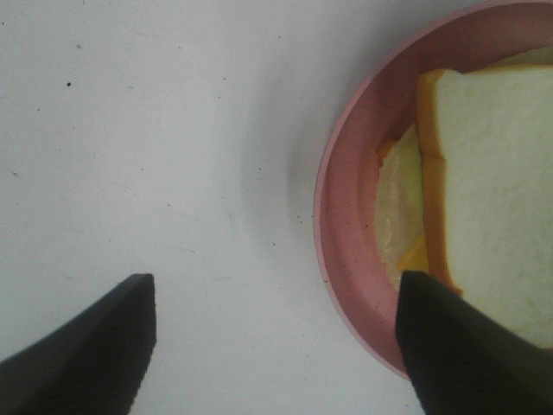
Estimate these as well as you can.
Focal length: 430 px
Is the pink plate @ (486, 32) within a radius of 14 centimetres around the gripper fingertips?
No.
